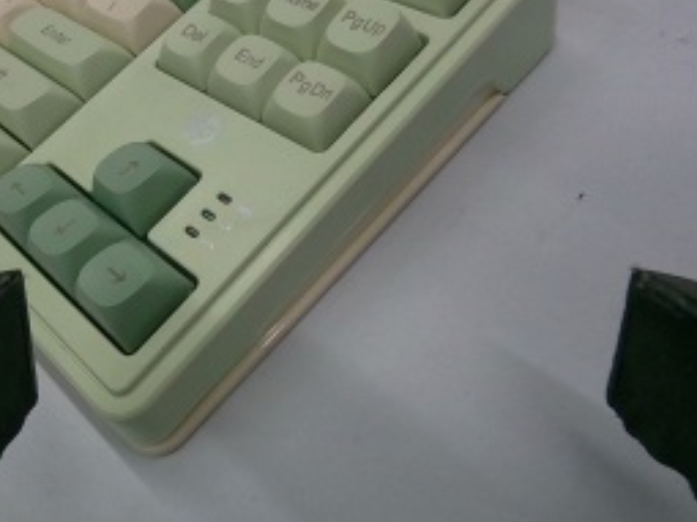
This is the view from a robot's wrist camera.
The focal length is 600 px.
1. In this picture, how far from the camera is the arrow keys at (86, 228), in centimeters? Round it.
Estimated at 11 centimeters.
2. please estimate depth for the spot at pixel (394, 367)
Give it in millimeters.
127 millimeters or so.
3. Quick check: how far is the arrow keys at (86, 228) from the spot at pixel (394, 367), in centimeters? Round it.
That's roughly 7 centimeters.
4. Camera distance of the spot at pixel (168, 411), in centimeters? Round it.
Looks like 11 centimeters.
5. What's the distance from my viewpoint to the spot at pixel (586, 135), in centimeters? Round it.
Roughly 16 centimeters.
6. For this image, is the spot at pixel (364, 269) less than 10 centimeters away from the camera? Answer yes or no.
no
